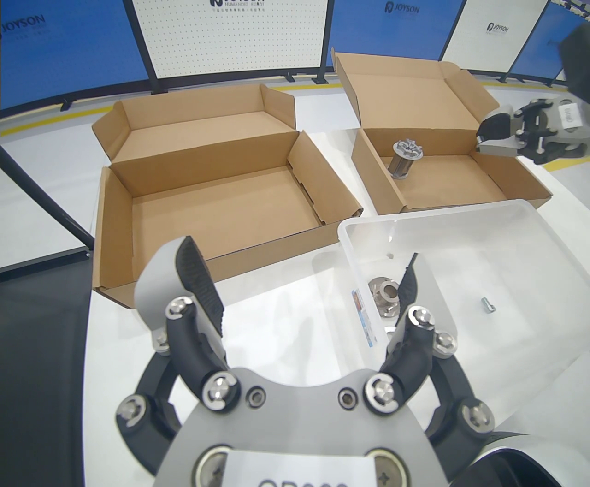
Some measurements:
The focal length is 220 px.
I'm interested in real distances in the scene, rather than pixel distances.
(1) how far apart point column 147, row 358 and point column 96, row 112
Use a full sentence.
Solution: A string stretched from point column 147, row 358 to point column 96, row 112 would measure 2026mm.
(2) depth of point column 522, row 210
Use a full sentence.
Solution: In camera coordinates, point column 522, row 210 has a depth of 301mm.
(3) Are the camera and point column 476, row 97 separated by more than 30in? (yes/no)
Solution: No
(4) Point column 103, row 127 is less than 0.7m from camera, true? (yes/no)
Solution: Yes
